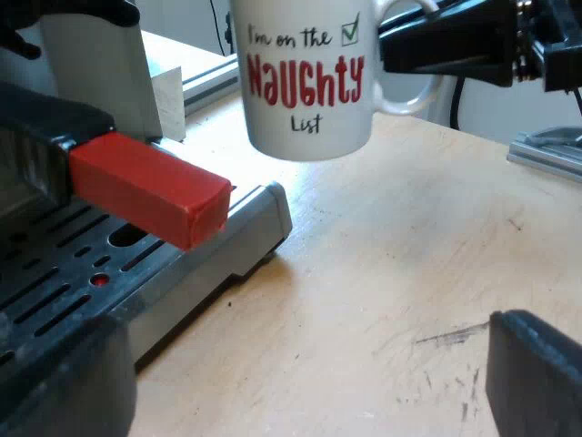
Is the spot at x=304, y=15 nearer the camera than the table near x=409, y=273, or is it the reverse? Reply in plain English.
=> The spot at x=304, y=15 sits closer.
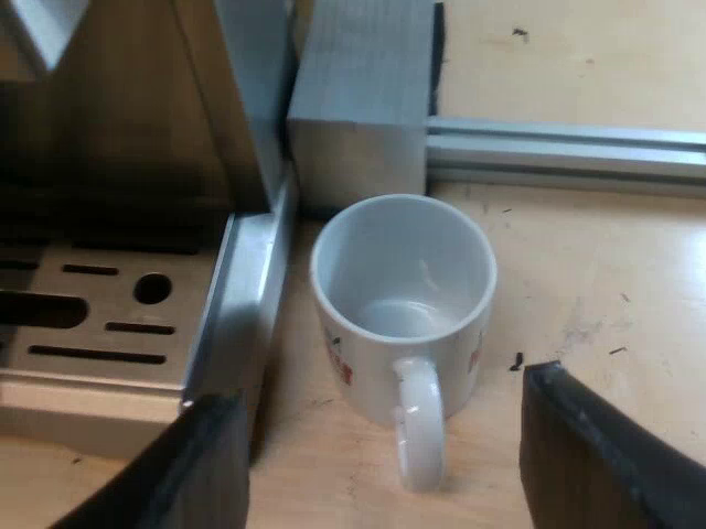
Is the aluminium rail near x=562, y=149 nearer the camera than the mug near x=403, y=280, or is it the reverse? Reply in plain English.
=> The mug sits closer.
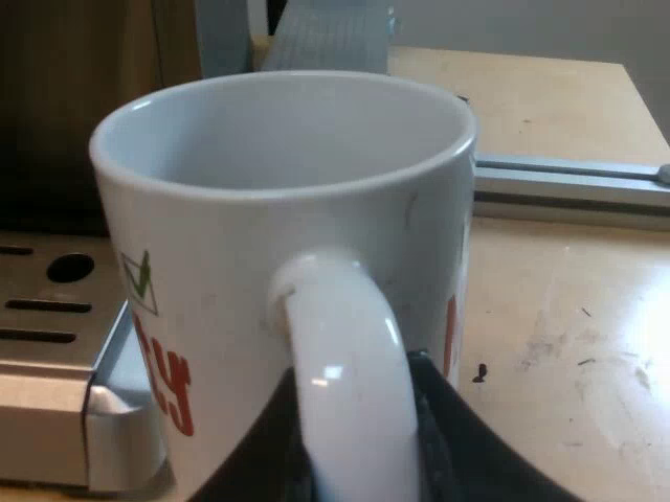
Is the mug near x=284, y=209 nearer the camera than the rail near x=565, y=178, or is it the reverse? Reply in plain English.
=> The mug sits closer.
